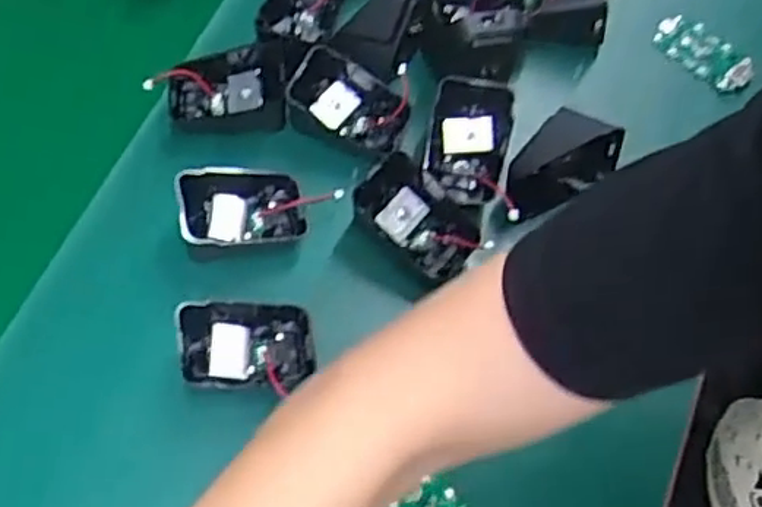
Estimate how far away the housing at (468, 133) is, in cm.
46.7
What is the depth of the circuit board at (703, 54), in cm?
52.5
